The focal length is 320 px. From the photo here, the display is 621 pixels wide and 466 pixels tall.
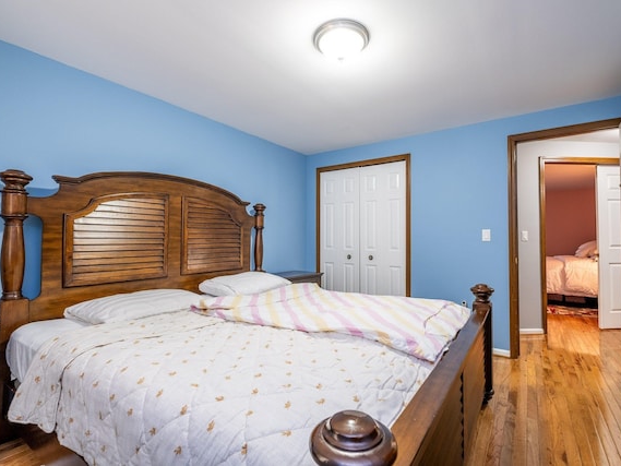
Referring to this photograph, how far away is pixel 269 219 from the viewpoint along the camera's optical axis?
3811 millimetres

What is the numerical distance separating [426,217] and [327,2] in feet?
8.16

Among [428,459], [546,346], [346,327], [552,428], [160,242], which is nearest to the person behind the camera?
[428,459]

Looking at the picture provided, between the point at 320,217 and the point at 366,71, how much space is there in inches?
92.4

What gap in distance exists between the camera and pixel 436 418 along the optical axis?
0.88 m

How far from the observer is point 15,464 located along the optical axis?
169cm

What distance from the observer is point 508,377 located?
2.62 m

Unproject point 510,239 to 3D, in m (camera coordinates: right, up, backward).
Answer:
(1.93, -0.06, -3.03)

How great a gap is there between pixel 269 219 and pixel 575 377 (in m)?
3.24

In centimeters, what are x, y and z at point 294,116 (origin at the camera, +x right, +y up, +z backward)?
(-16, 112, -308)

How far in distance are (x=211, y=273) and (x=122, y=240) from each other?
0.82 metres

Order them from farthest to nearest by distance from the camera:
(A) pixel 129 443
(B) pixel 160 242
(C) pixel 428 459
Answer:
(B) pixel 160 242
(A) pixel 129 443
(C) pixel 428 459

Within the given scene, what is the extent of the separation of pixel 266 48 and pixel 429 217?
7.92ft

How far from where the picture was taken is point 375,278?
391 centimetres

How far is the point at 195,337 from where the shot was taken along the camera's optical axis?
155 centimetres

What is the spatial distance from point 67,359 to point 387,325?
1408 millimetres

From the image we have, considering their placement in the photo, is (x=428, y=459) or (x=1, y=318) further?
(x=1, y=318)

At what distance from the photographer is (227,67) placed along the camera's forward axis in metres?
2.22

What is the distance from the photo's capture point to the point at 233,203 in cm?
323

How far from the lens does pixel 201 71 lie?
2288mm

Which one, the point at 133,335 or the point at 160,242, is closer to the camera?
the point at 133,335

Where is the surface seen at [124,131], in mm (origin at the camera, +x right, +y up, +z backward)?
(-1431, 784, -2511)

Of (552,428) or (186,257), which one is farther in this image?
(186,257)
